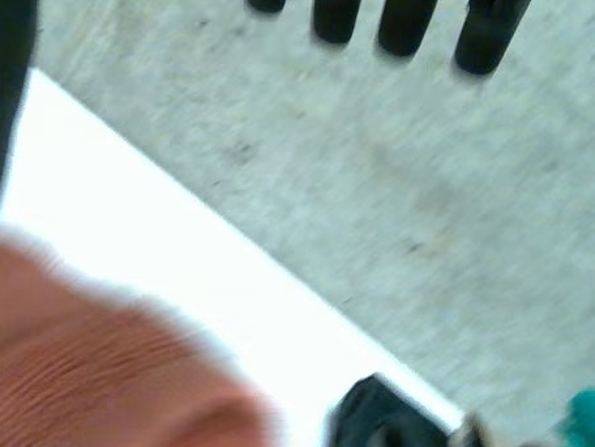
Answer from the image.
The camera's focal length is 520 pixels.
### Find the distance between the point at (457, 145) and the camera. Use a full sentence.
The camera sees the point at (457, 145) at a depth of 516 millimeters.

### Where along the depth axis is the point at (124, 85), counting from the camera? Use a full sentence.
From where the picture was taken, the point at (124, 85) is about 540 millimeters away.

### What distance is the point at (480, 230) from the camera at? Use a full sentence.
The depth of the point at (480, 230) is 534 millimeters.

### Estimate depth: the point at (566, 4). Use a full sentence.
The depth of the point at (566, 4) is 474 millimeters.

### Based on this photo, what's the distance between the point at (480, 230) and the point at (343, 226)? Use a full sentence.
The distance from the point at (480, 230) to the point at (343, 226) is 136 millimeters.

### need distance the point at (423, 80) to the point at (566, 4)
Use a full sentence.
The distance separating the point at (423, 80) and the point at (566, 4) is roughly 136 millimeters.

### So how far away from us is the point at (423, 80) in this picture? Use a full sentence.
The camera depth at the point at (423, 80) is 505 millimeters.

